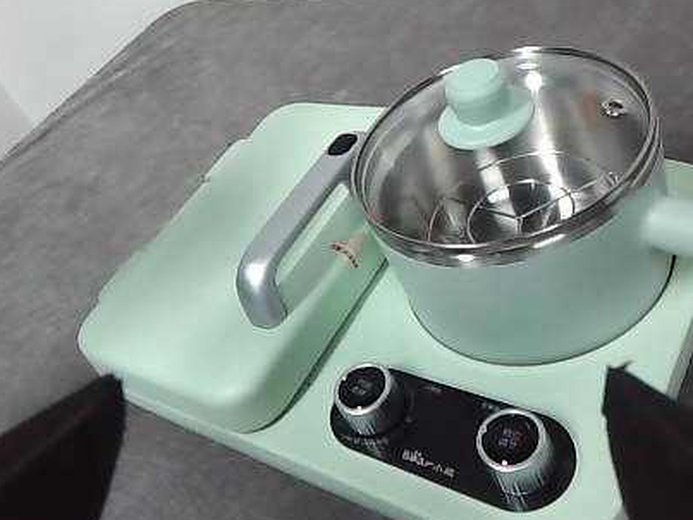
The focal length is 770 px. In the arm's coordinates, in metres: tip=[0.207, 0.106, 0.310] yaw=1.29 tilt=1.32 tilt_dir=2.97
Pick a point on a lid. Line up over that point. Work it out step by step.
Lid: pixel (504, 157)
Where the gripper would land: below the image
Error right in the image ≈ 0.023 m
Error up in the image ≈ 0.243 m
Image right, in the arm's axes = (cos(yaw), sin(yaw)) = (cos(1.29), sin(1.29)) = (0.277, 0.961)
Image up, in the arm's axes = (-sin(yaw), cos(yaw)) = (-0.961, 0.277)
Move = error right × image right + error up × image up = 0.023 × (0.277, 0.961) + 0.243 × (-0.961, 0.277) = (-0.227, 0.089) m
Goal = tip + move = (0.207, 0.106) + (-0.227, 0.089) = (-0.020, 0.195) m
Distance to move = √((-0.227)² + 0.089²) = 0.244 m
Lined up before the move (within 0.02 m)? 0.244 ≥ 0.02, so no
